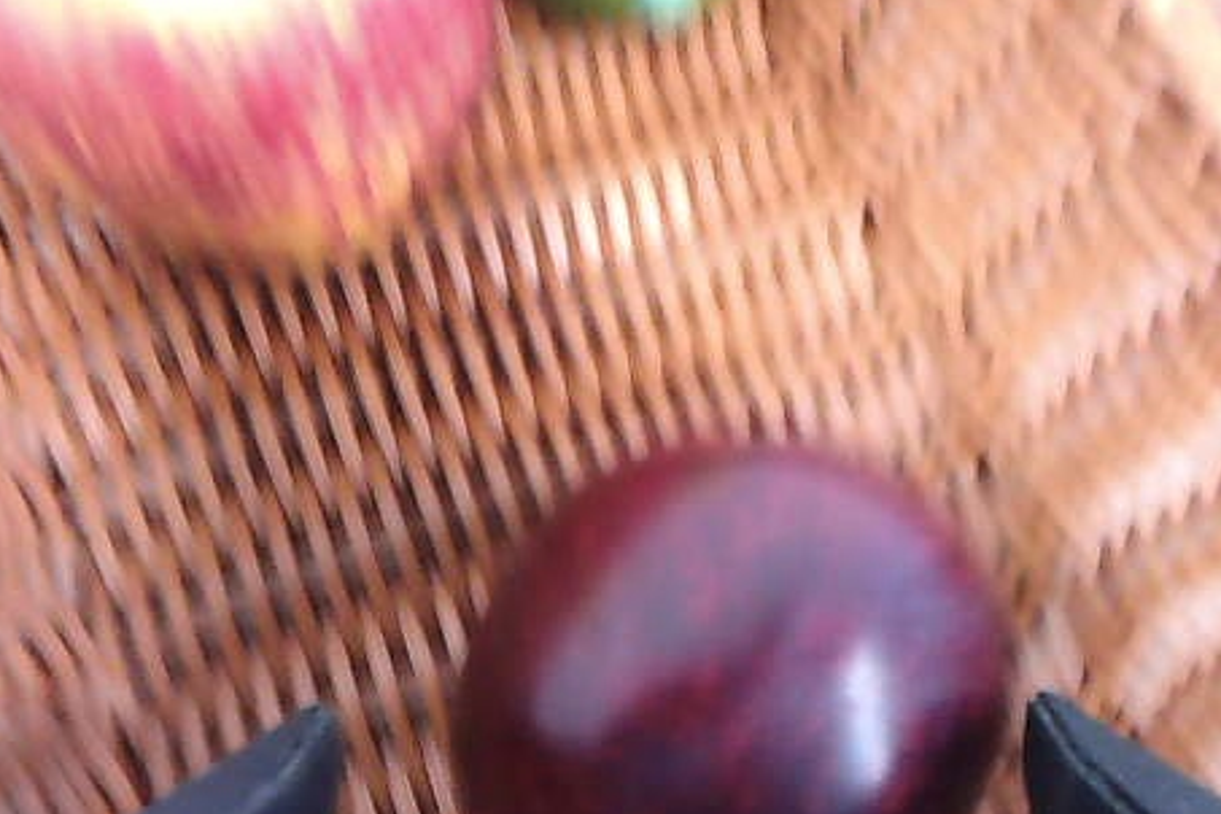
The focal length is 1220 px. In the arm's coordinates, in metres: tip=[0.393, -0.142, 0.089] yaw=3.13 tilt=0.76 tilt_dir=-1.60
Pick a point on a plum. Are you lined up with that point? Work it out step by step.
Plum: at (731, 710)
Going straight down, the gripper lands at: (696, 735)
Offset right in the picture ≈ 0.003 m
Offset up in the picture ≈ 0.001 m
Picture right, in the arm's axes = (cos(yaw), sin(yaw)) = (cos(3.13), sin(3.13)) = (-1.000, 0.012)
Picture up, in the arm's axes = (-sin(yaw), cos(yaw)) = (-0.012, -1.000)
Move = offset right · picture right + offset up · picture up = 0.003 · (-1.000, 0.012) + 0.001 · (-0.012, -1.000) = (-0.003, -0.001) m
New position = tip + move = (0.393, -0.142) + (-0.003, -0.001) = (0.390, -0.143) m
Length of the move = √((-0.003)² + (-0.001)²) = 0.003 m
Lined up (within 0.02 m)? 0.003 < 0.02, so yes
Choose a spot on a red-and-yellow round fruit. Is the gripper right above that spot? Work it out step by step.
Red-and-yellow round fruit: at (198, 9)
Going straight down, the gripper lands at: (696, 735)
Offset right in the picture ≈ -0.055 m
Offset up in the picture ≈ 0.076 m
Picture right, in the arm's axes = (cos(yaw), sin(yaw)) = (cos(3.13), sin(3.13)) = (-1.000, 0.012)
Picture up, in the arm's axes = (-sin(yaw), cos(yaw)) = (-0.012, -1.000)
Move = offset right · picture right + offset up · picture up = -0.055 · (-1.000, 0.012) + 0.076 · (-0.012, -1.000) = (0.054, -0.077) m
New position = tip + move = (0.393, -0.142) + (0.054, -0.077) = (0.447, -0.219) m
Length of the move = √(0.054² + (-0.077)²) = 0.094 m
Lined up (within 0.02 m)? 0.094 ≥ 0.02, so no
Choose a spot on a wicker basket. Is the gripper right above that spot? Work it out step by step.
Wicker basket: at (1203, 416)
Going straight down, the gripper lands at: (696, 735)
Offset right in the picture ≈ 0.065 m
Offset up in the picture ≈ 0.042 m
Picture right, in the arm's axes = (cos(yaw), sin(yaw)) = (cos(3.13), sin(3.13)) = (-1.000, 0.012)
Picture up, in the arm's axes = (-sin(yaw), cos(yaw)) = (-0.012, -1.000)
Move = offset right · picture right + offset up · picture up = 0.065 · (-1.000, 0.012) + 0.042 · (-0.012, -1.000) = (-0.066, -0.041) m
New position = tip + move = (0.393, -0.142) + (-0.066, -0.041) = (0.327, -0.183) m
Length of the move = √((-0.066)² + (-0.041)²) = 0.078 m
Lined up (within 0.02 m)? 0.078 ≥ 0.02, so no
